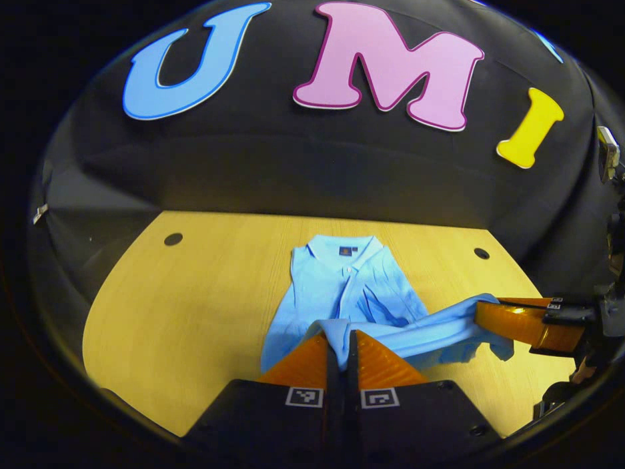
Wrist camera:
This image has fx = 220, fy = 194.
In this photo, does the spot at pixel (287, 84) lie less than 50 cm from the point the shot was taken from?

yep

Looking at this photo, is the spot at pixel (487, 329) or the spot at pixel (298, 297) farther from where the picture was taken?

the spot at pixel (298, 297)

How much is the distance from the spot at pixel (487, 329) to the spot at pixel (320, 336)? Use centimetres.

around 14.2 cm

Give me the depth of the spot at pixel (450, 331). Use centimetres.

around 12.9 cm

Which sits in front relative to the camera, the spot at pixel (320, 336) or the spot at pixel (416, 178)?

the spot at pixel (320, 336)

Where along the depth axis is the spot at pixel (232, 254), counting from the camera? Use centimetres.

around 43.3 cm

